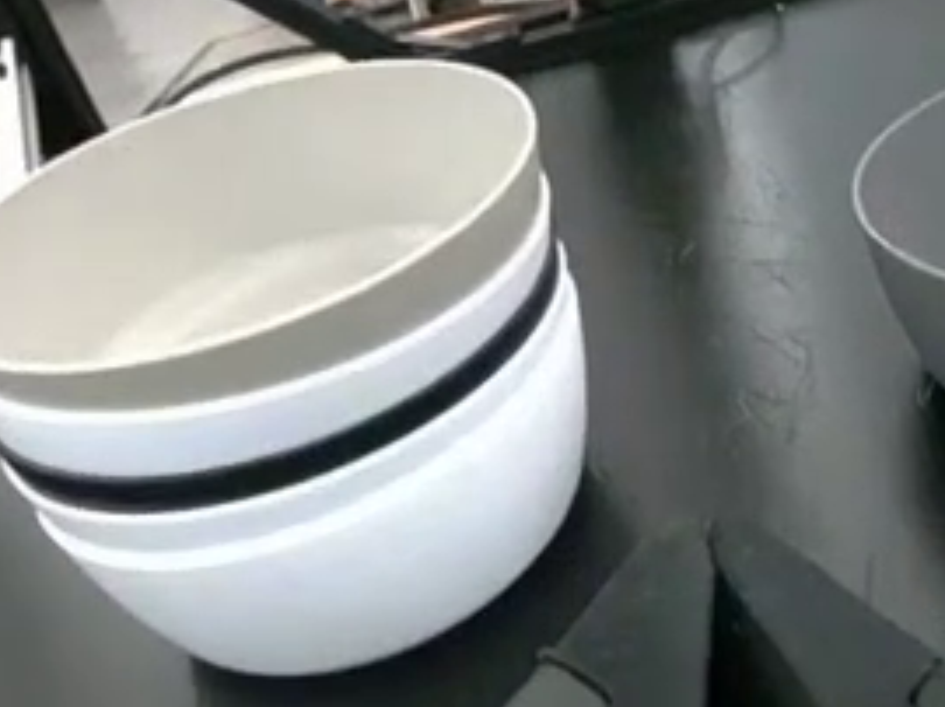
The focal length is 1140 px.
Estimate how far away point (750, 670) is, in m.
0.082
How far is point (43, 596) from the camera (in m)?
0.365
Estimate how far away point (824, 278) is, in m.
0.399
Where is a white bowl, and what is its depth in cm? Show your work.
Position in the image: (299, 579)
Endpoints: (133, 613), (587, 420)
Size in pixels = sqrt((587 - 133)**2 + (613 - 420)**2) = 493 px
Real size ~ 12.5 cm
Distance = focal length * real size / size in pixels = 1140 * 12.5 / 493 = 28.9 cm
